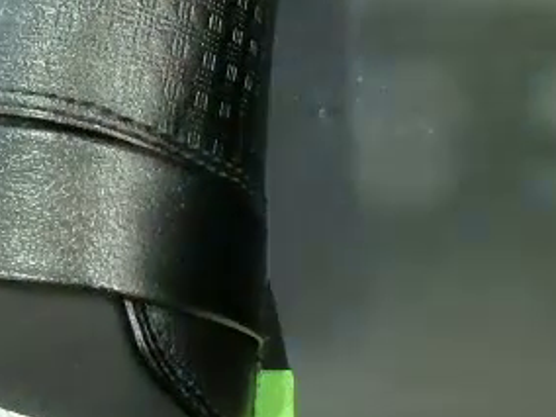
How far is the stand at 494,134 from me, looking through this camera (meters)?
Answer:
0.195 m
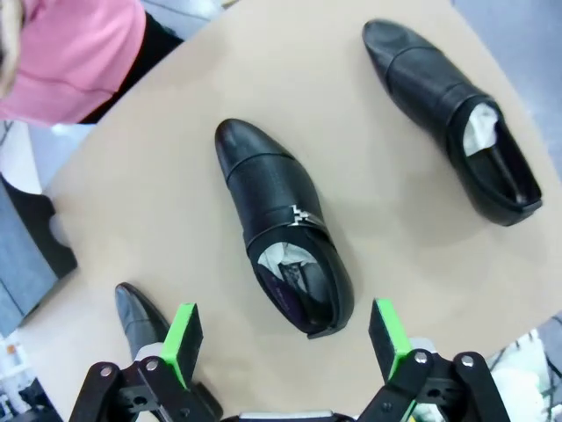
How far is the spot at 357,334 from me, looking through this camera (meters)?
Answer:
0.377 m
